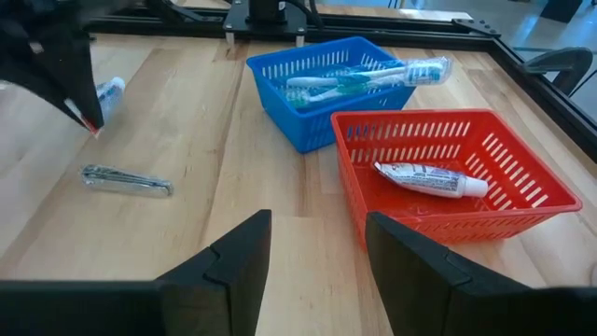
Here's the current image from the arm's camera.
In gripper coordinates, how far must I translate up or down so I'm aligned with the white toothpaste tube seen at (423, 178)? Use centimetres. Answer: Down by 4.2 centimetres.
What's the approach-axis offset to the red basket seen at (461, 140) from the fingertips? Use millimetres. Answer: 182 millimetres.
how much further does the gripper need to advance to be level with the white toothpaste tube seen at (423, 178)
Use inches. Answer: 5.6 inches.
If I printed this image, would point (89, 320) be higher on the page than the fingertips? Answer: No.
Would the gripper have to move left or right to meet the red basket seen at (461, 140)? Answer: Right.
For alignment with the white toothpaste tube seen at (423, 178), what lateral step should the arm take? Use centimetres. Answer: Right by 9.7 centimetres.
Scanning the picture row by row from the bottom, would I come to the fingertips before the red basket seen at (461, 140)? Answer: Yes.
